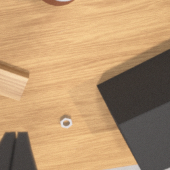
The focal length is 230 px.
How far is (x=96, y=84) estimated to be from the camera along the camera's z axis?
12.60 inches

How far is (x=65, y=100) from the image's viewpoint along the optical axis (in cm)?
32.1

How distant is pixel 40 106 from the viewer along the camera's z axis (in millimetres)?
318

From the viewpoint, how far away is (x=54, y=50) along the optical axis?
0.287 metres

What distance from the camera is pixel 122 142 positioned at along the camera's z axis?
0.373m

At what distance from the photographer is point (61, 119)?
327mm

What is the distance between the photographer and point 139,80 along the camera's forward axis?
0.939ft

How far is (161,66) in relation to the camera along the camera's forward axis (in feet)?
0.956

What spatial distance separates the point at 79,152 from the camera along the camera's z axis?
0.367m
